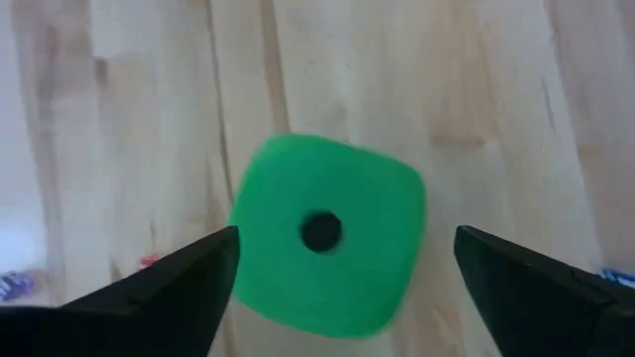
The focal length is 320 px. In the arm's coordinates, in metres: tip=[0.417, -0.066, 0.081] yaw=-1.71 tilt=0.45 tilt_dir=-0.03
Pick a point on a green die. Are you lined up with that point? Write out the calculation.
Green die: pixel (329, 212)
Where the gripper would land: (348, 234)
Gap right in the picture ≈ -0.007 m
Gap up in the picture ≈ 0.008 m
Picture right, in the arm's axes = (cos(yaw), sin(yaw)) = (cos(-1.71), sin(-1.71)) = (-0.139, -0.990)
Picture up, in the arm's axes = (-sin(yaw), cos(yaw)) = (0.990, -0.139)
Move = gap right * picture right + gap up * picture up = -0.007 * (-0.139, -0.990) + 0.008 * (0.990, -0.139) = (0.009, 0.006) m
Goal = tip + move = (0.417, -0.066) + (0.009, 0.006) = (0.426, -0.060) m
Distance to move = sqrt(0.009^2 + 0.006^2) = 0.011 m
Lined up (within 0.02 m)? 0.011 < 0.02, so yes
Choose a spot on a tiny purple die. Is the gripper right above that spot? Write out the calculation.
Tiny purple die: pixel (16, 282)
Where the gripper would land: (348, 234)
Gap right in the picture ≈ -0.210 m
Gap up in the picture ≈ -0.035 m
Picture right, in the arm's axes = (cos(yaw), sin(yaw)) = (cos(-1.71), sin(-1.71)) = (-0.139, -0.990)
Picture up, in the arm's axes = (-sin(yaw), cos(yaw)) = (0.990, -0.139)
Move = gap right * picture right + gap up * picture up = -0.210 * (-0.139, -0.990) + (-0.035) * (0.990, -0.139) = (-0.005, 0.213) m
Goal = tip + move = (0.417, -0.066) + (-0.005, 0.213) = (0.412, 0.147) m
Distance to move = sqrt((-0.005)^2 + 0.213^2) = 0.213 m
Lined up (within 0.02 m)? 0.213 >= 0.02, so no
